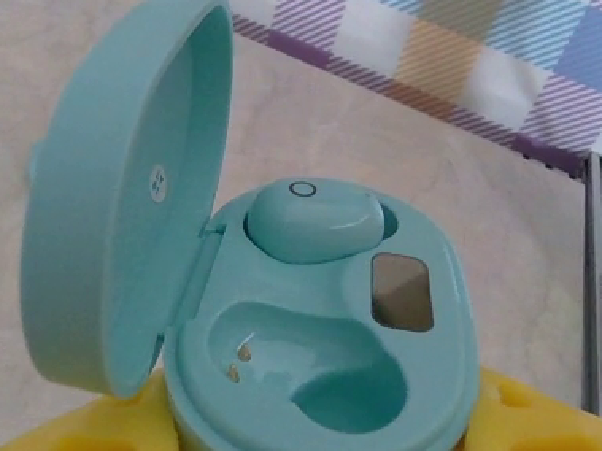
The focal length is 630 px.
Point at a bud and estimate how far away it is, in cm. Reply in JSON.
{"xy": [315, 223], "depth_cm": 9.0}
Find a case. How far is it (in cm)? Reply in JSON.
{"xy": [343, 434], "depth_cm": 6.5}
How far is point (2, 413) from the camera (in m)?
0.35
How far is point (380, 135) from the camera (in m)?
0.68
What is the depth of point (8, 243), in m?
0.44
